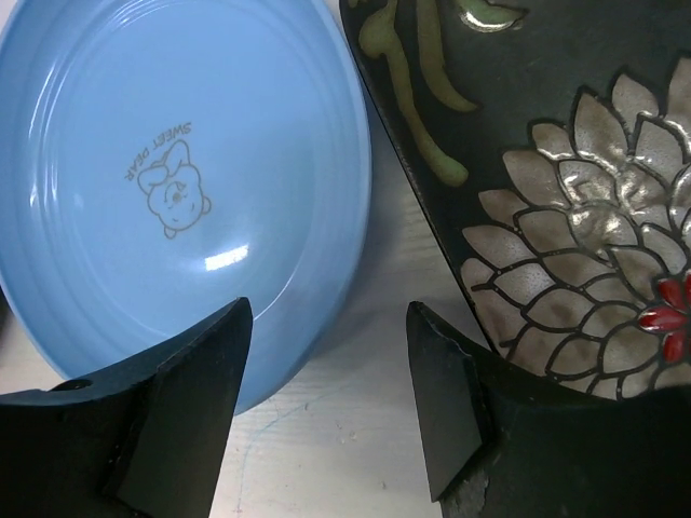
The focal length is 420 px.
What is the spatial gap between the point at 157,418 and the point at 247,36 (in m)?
0.16

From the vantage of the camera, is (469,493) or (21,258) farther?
(21,258)

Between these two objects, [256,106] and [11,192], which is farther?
[11,192]

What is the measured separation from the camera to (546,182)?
5.01 inches

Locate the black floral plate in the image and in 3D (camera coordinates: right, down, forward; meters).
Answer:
(583, 216), at (0.071, -0.015, 0.125)

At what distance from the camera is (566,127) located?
12.5 centimetres

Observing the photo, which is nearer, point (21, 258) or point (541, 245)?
point (541, 245)

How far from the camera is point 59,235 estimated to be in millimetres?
209

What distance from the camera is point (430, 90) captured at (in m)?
0.13

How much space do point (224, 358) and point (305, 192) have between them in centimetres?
7.8

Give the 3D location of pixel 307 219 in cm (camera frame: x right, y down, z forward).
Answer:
(-1.5, -1.8, 17.0)

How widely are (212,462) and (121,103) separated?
17.0 cm

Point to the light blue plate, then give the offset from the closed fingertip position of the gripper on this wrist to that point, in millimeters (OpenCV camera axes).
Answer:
(163,162), offset (-77, -64, 42)

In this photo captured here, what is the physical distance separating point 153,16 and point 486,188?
0.17m

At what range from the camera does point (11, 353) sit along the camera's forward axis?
0.25 meters

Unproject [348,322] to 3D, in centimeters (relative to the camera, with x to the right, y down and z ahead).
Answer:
(0.1, 2.2, 16.8)

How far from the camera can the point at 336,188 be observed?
160 millimetres

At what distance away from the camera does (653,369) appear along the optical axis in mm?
120

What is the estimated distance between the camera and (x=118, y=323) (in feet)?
0.67
